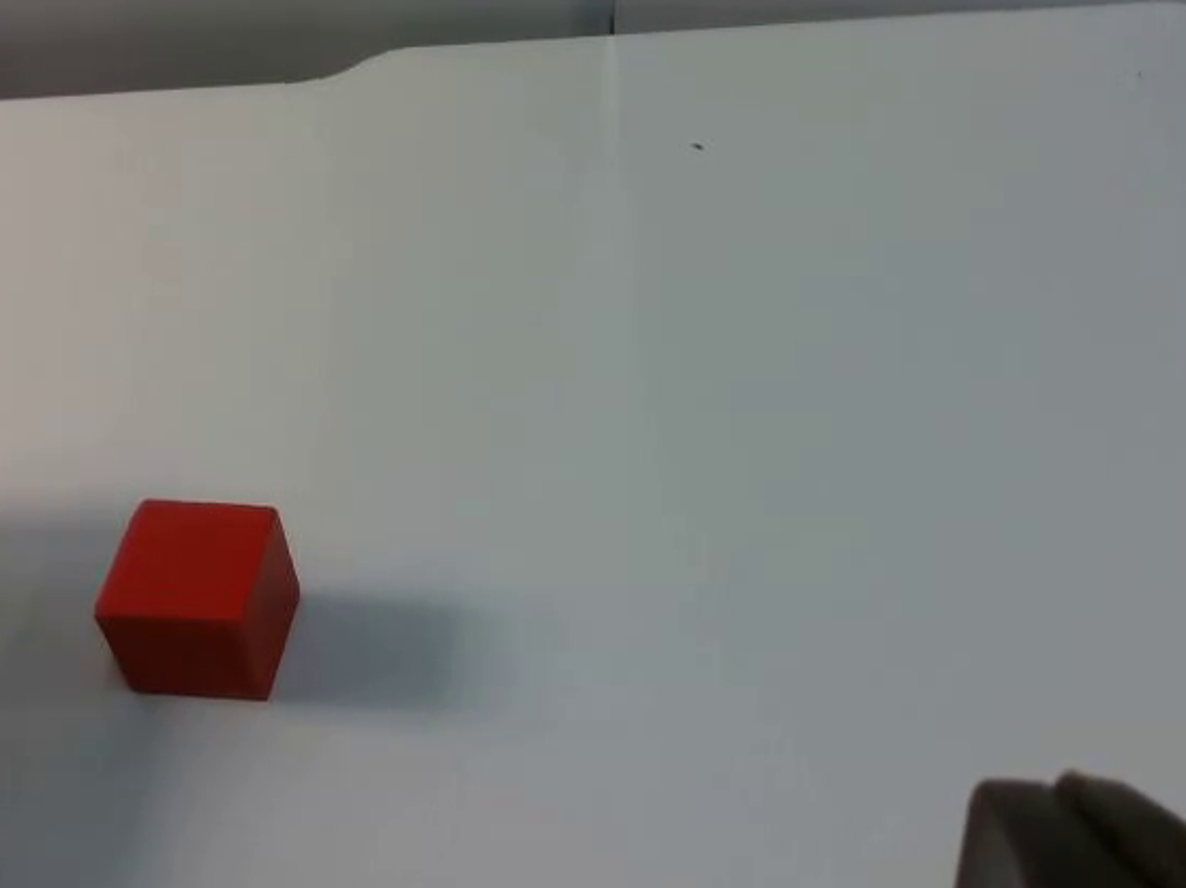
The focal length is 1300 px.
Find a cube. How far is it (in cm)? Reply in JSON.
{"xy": [195, 598], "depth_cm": 42.8}
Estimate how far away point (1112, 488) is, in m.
0.512
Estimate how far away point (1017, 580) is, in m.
0.483
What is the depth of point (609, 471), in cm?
52.5
